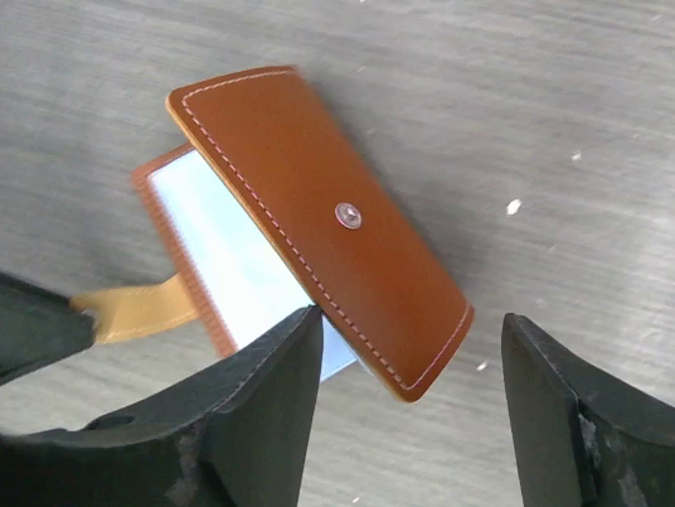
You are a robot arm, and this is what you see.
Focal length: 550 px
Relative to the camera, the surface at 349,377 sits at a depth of 22.0 cm.
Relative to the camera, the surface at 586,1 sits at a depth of 18.6 cm.
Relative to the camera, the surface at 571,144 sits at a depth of 19.0 cm.
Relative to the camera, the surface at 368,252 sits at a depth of 17.1 cm.
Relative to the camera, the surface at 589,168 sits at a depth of 18.9 cm.
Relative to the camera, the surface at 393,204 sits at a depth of 19.7 cm.
